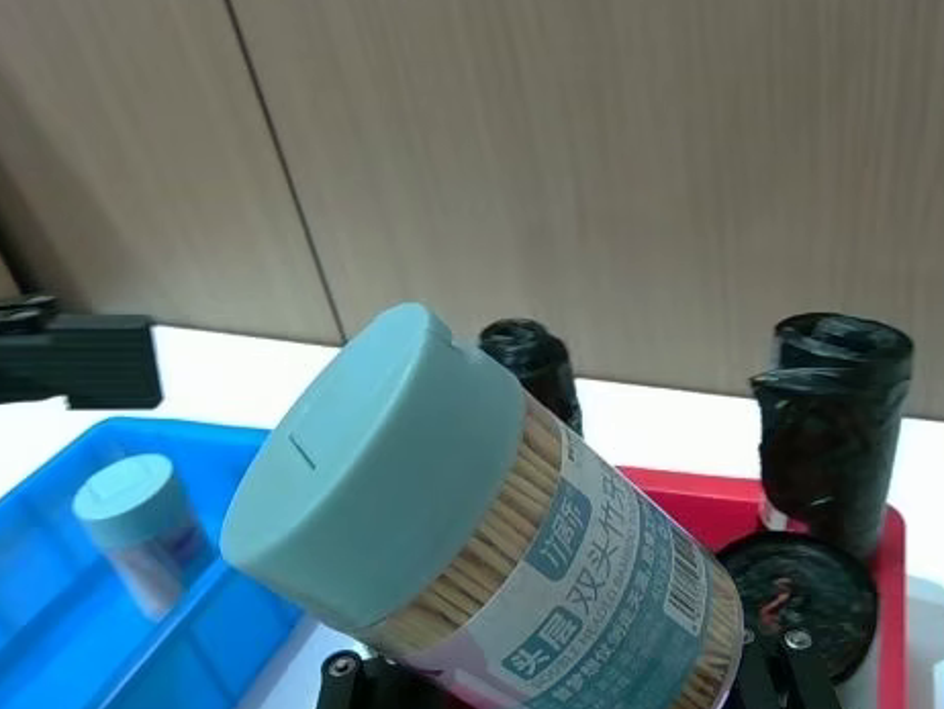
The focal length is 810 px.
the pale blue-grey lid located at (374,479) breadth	0.04 metres
